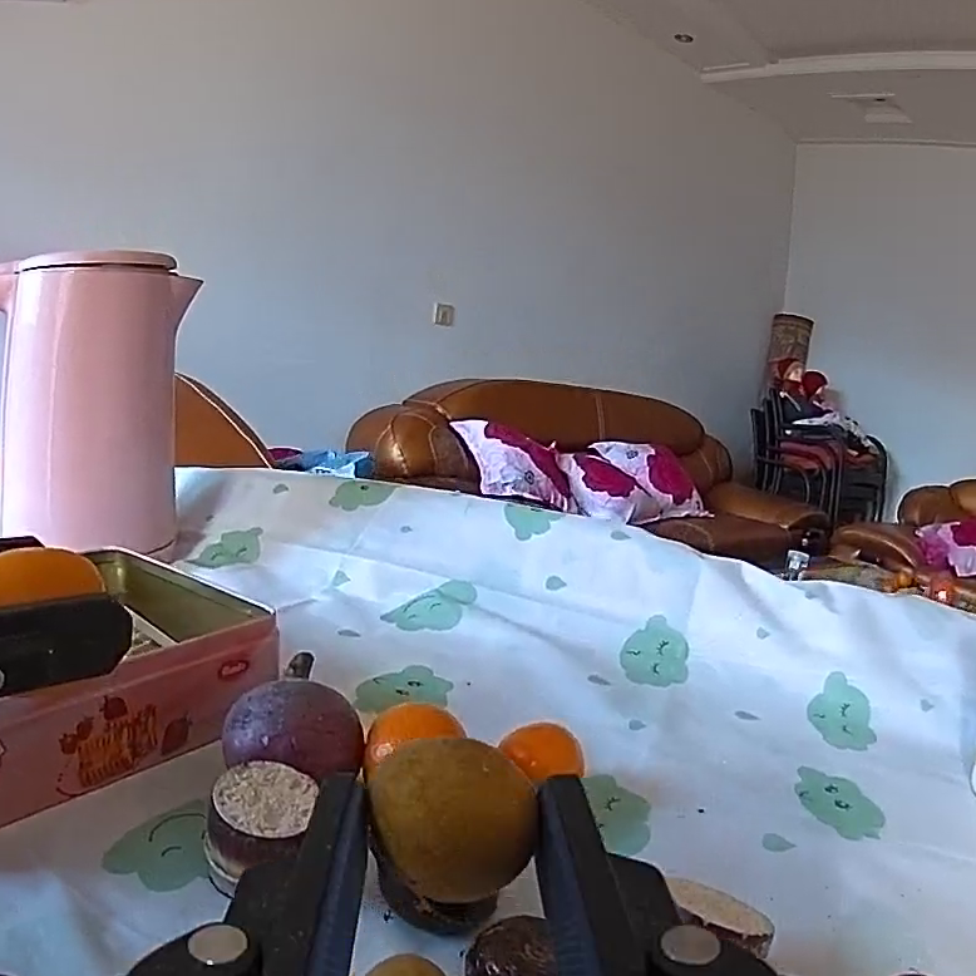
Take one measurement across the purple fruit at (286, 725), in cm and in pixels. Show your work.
Real span ≈ 4.9 cm
Edges: (227, 715), (363, 738)
Span in the image = √((363 - 227)² + (738 - 715)²) = 138 px
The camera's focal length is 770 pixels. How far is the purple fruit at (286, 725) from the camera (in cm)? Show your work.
Depth = focal length × real span / span in the image = 770 × 4.9 / 138 = 27.3 cm
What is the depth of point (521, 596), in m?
0.504
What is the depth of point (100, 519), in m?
0.493
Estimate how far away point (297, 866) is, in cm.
9.3
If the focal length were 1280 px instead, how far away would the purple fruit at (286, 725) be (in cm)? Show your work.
Depth = focal length × real span / span in the image = 1280 × 4.9 / 138 = 45.4 cm
